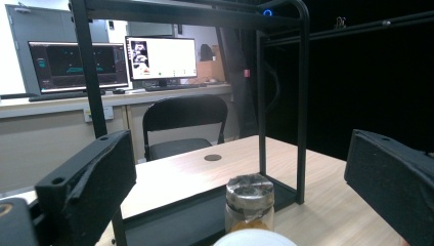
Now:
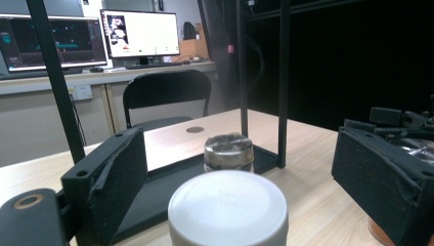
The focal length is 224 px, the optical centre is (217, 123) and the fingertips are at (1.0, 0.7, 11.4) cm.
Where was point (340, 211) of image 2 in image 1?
out of view
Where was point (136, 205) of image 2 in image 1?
[157, 240]
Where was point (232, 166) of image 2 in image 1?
[254, 210]
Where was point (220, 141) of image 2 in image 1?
[242, 183]
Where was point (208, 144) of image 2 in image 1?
[230, 184]
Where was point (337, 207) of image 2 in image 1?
out of view
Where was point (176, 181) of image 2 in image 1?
[196, 215]
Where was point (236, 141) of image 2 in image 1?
[258, 184]
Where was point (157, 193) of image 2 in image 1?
[178, 227]
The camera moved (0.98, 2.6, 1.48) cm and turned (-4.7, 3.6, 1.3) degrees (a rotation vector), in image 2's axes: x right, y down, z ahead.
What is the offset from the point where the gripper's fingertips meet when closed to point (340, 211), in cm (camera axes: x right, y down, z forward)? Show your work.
In image 1: out of view, so can't triangulate
Estimated depth ≈ 27.5 cm
Right of the camera ≈ 15.3 cm
Down from the camera ≈ 10.9 cm
From the fingertips = (right, down, depth) − fingertips = (15.3, 10.9, 27.5) − (1.0, 0.7, 11.4) = (14.3, 10.2, 16.1) cm
Is that point where the fingertips would close? no
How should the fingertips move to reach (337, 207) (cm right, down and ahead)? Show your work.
In image 1: out of view, so can't triangulate
Estimated depth ≈ 28.2 cm
Right of the camera ≈ 15.3 cm
Down from the camera ≈ 10.6 cm
From the fingertips = (right, down, depth) − fingertips = (15.3, 10.6, 28.2) − (1.0, 0.7, 11.4) = (14.3, 9.9, 16.8) cm
Is that point where the fingertips would close? no
